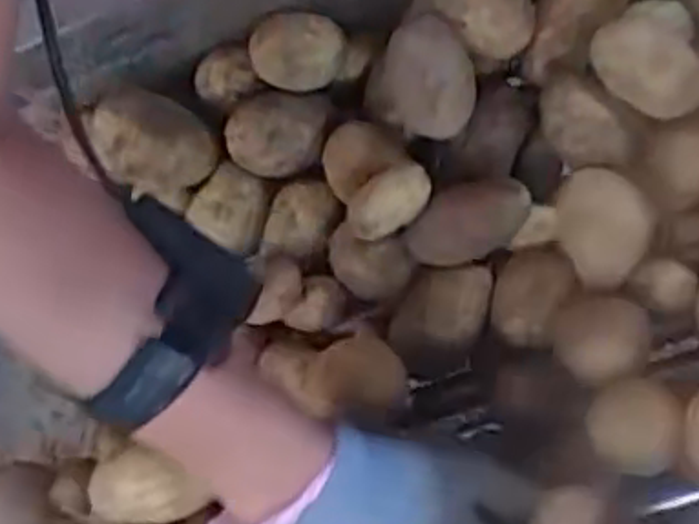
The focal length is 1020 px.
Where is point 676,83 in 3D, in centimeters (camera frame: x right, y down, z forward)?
(14.8, -8.1, 46.4)

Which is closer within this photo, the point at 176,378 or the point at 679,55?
the point at 176,378

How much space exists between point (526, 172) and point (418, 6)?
100 mm

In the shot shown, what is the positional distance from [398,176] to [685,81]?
0.447ft

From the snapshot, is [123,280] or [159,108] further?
[159,108]

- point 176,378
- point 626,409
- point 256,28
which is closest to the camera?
point 176,378

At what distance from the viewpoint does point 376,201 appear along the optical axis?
0.483m

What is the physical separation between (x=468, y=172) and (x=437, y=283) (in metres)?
0.062

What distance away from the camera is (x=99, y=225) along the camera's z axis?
0.390 meters

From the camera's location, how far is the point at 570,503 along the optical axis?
427mm

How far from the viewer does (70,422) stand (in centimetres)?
61.1

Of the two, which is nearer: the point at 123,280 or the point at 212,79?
the point at 123,280

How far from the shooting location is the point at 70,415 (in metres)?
0.609

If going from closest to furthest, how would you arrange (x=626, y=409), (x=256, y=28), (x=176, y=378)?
(x=176, y=378) → (x=626, y=409) → (x=256, y=28)

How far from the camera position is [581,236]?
47.1cm

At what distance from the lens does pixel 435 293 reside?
497 millimetres

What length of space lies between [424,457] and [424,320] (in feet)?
0.279

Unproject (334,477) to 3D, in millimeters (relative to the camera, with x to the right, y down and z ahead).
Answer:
(-6, 88, 413)

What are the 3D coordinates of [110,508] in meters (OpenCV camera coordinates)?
(-0.112, 0.115, 0.477)

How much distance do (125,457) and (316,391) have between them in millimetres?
94

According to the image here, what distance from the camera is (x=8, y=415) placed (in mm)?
655

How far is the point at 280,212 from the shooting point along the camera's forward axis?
0.527 metres

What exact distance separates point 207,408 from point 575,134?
218mm
